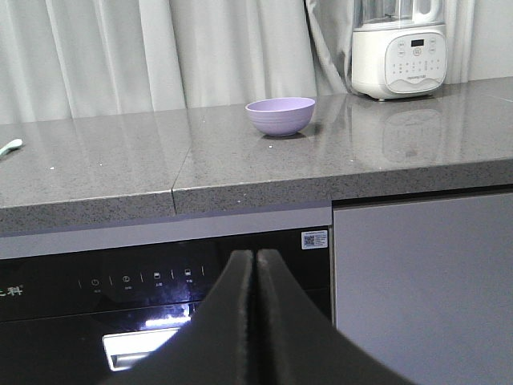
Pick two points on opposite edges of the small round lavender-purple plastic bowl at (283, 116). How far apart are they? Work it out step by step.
Physical span: about 11.7 cm
Endpoints: (250, 119), (312, 115)
Span in pixels = sqrt((312 - 250)^2 + (119 - 115)^2) = 62 px
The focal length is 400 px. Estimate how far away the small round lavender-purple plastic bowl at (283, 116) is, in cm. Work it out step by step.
Depth = focal length * physical span / span in pixels = 400 * 11.7 / 62 = 75.5 cm
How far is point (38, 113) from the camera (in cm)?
116.8
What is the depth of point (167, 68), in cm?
112.3
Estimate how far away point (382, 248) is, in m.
0.623
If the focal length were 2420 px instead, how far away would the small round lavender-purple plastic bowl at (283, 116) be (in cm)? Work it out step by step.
Depth = focal length * physical span / span in pixels = 2420 * 11.7 / 62 = 456.7 cm
